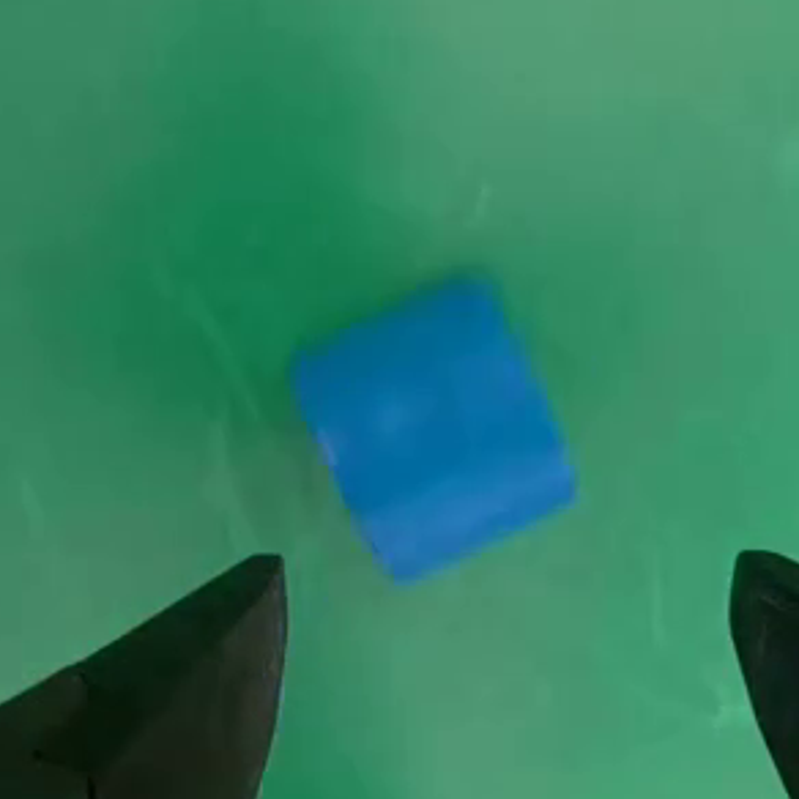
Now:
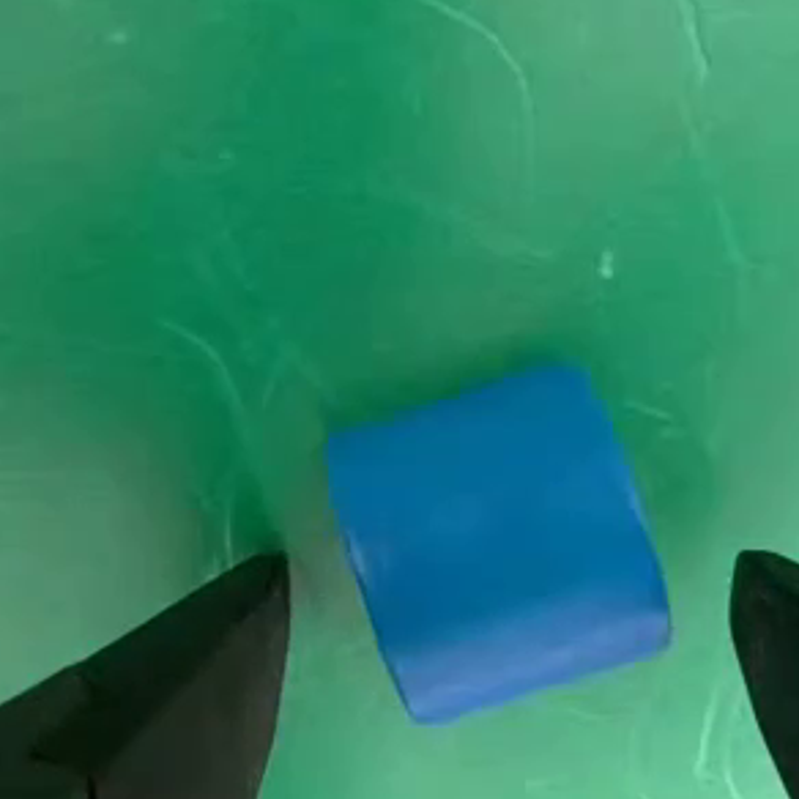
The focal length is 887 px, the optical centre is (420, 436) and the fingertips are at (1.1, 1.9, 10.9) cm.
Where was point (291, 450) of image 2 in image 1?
[268, 368]
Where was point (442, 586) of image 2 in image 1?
[394, 464]
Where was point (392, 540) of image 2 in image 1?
[352, 429]
